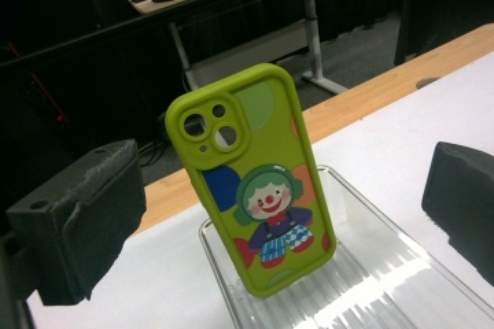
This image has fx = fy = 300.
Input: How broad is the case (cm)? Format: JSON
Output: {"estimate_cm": 7.4}
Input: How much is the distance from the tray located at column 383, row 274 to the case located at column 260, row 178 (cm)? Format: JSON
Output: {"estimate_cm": 12.0}
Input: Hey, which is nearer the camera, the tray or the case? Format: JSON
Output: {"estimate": "case"}
